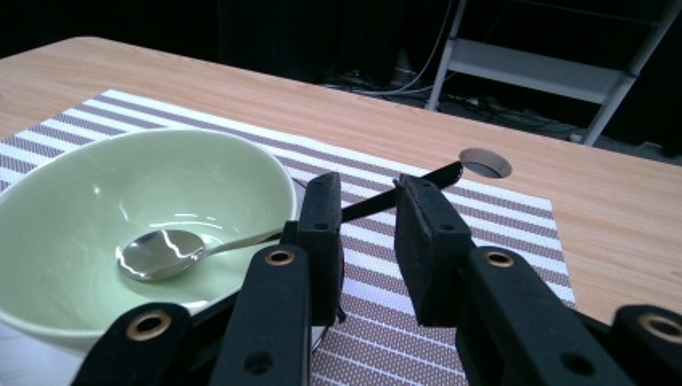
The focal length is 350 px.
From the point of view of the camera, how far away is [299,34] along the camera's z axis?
58.51 inches

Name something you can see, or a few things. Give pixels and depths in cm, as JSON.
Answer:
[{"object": "spoon", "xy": [161, 254], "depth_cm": 17.9}, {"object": "green bowl", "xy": [97, 217], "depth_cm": 17.9}]

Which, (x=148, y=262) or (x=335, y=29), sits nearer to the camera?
(x=148, y=262)

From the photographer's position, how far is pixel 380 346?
0.607 feet

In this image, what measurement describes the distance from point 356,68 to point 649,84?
1.420 meters

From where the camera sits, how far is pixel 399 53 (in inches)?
76.13

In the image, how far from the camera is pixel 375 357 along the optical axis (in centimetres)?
18.0

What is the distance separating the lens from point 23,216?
147 millimetres

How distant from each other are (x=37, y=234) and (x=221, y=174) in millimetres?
85

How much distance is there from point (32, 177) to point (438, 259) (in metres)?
0.176

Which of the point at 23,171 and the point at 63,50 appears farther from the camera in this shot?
the point at 63,50

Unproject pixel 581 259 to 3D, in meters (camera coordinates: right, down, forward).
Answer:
(0.173, 0.047, 0.248)

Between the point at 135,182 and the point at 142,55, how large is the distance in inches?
13.38

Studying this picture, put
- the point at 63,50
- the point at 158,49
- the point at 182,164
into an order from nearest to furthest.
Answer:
1. the point at 182,164
2. the point at 63,50
3. the point at 158,49

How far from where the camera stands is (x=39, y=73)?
0.384 meters

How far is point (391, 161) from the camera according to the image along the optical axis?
319mm

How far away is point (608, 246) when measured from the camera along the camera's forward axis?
0.260m

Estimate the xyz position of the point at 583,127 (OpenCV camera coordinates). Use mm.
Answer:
(1285, -350, 1824)
